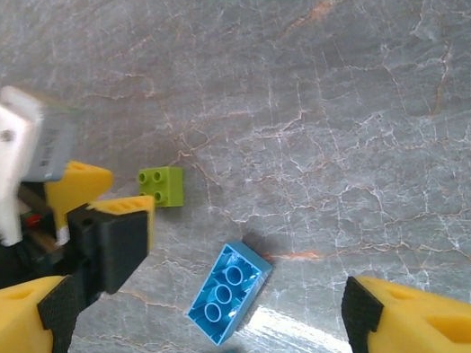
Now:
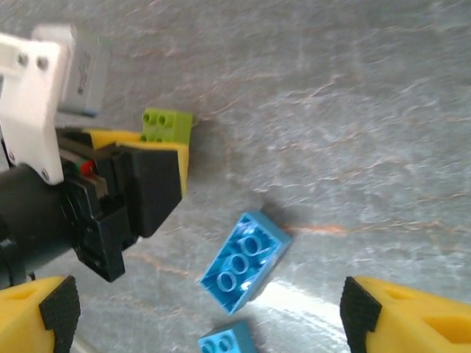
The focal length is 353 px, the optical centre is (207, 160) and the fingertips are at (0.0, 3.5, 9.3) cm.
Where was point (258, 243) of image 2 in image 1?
[241, 272]
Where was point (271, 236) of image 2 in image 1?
[252, 265]
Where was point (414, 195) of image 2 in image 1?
[381, 218]
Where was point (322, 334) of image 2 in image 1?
out of view
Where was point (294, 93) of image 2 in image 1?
[266, 128]
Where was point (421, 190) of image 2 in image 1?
[386, 214]
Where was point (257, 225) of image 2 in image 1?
[239, 255]
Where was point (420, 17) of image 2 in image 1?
[371, 57]
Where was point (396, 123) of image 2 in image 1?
[360, 152]
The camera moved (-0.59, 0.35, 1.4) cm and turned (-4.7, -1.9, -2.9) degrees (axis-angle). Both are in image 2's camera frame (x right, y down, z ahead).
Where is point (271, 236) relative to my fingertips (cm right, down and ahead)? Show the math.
Same point in image 1: (252, 265)
Lens distortion: small
Without the rotation = (252, 265) rotated by (4.7, 1.9, 2.9) degrees = (258, 237)
Parallax in x = 258 - 271 = -13 px
Pixels from centre = 258 - 207 = 51 px
Depth = (focal length * move right - pixels from centre * move ahead) / parallax = (353 * (-0.59) - 51 * 1.4) / (-13) = (-208.27 - 71.4) / (-13) = -279.67 / (-13) = 21.5 cm
Right of the camera = (x - centre x) * depth / focal length = (271 - 207) * 21.5 / 353 = 3.9 cm
Down from the camera = (y - centre y) * depth / focal length = (236 - 160) * 21.5 / 353 = 4.6 cm
Offset = (right, down, depth) - fingertips = (3.9, 4.6, 21.5) - (0.0, 3.5, 9.3) = (3.9, 1.1, 12.2) cm
Between the fingers? no
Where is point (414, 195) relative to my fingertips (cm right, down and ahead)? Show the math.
Same point in image 1: (381, 218)
Lens distortion: small
Without the rotation = (381, 218) rotated by (4.7, 1.9, 2.9) degrees = (391, 198)
Parallax in x = 391 - 414 = -23 px
Pixels from centre = 391 - 207 = 184 px
Depth = (focal length * move right - pixels from centre * move ahead) / parallax = (353 * (-0.59) - 184 * 1.4) / (-23) = (-208.27 - 257.6) / (-23) = -465.87 / (-23) = 20.3 cm
Right of the camera ≈ 12.1 cm
Down from the camera ≈ 2.0 cm
Offset = (right, down, depth) - fingertips = (12.1, 2.0, 20.3) - (0.0, 3.5, 9.3) = (12.1, -1.5, 11.0) cm
Between the fingers? no
